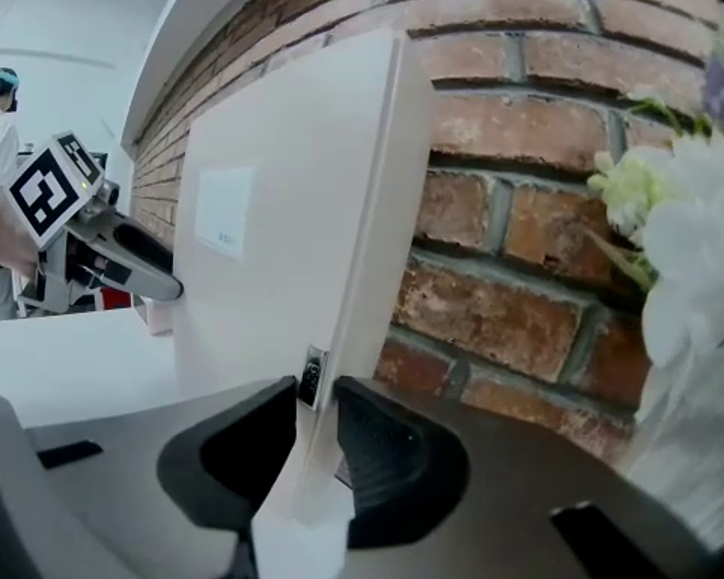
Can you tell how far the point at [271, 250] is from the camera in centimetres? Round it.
12cm
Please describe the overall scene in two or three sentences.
A gripper with dark fingertips is positioned at the edge of a flat, white, box-like object standing in front of a brick surface. A second gripper-like device bearing black-and-white square markers is at the left, near a partly visible person. Pale flowers appear at the right side of the view.
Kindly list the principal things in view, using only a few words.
White box, gripper fingers, marked device, bricks, flowers, person
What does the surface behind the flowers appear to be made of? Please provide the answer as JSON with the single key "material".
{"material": "brick"}
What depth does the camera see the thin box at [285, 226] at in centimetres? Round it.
11cm
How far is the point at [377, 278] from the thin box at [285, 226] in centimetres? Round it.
6cm
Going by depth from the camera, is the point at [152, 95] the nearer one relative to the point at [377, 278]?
no
